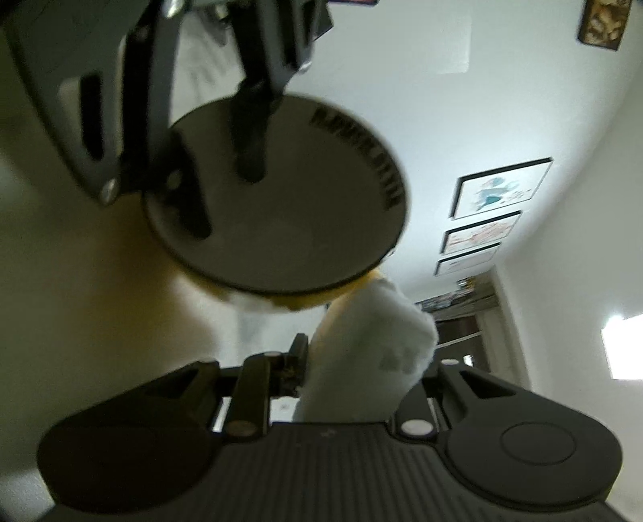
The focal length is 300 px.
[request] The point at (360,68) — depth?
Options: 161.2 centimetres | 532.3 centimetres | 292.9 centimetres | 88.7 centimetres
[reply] 88.7 centimetres
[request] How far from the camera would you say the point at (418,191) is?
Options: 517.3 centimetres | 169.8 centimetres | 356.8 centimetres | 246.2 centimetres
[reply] 169.8 centimetres
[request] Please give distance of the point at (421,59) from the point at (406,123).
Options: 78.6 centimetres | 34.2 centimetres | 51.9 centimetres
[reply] 34.2 centimetres
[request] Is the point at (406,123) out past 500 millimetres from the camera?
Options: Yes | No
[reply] Yes
